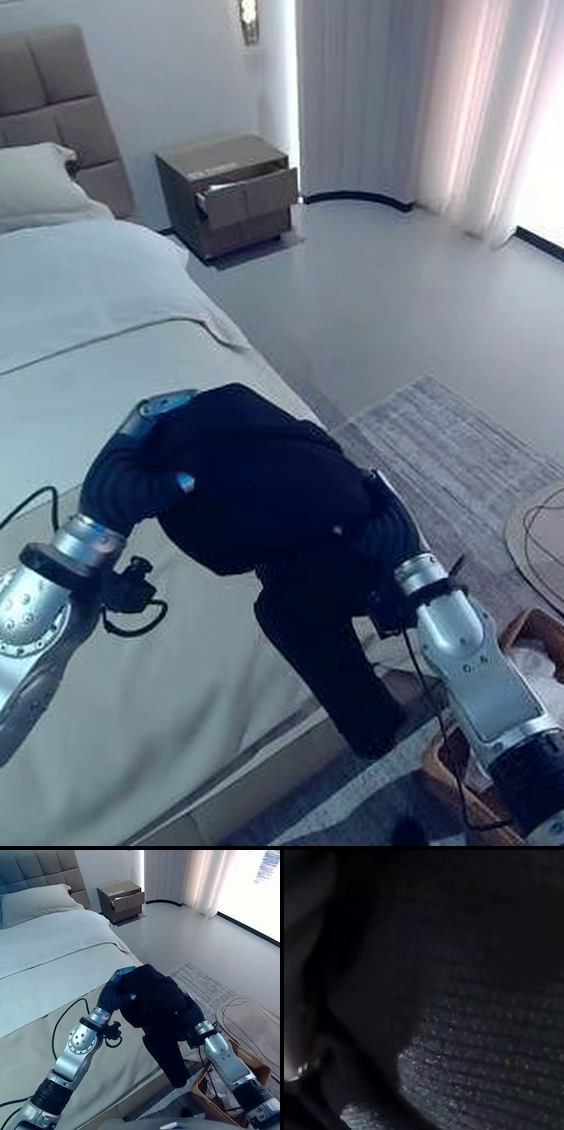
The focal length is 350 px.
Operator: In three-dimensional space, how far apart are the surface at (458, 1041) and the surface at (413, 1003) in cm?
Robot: 1.1
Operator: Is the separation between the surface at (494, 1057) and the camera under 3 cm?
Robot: Nope.
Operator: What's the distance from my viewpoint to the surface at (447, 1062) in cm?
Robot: 6.5
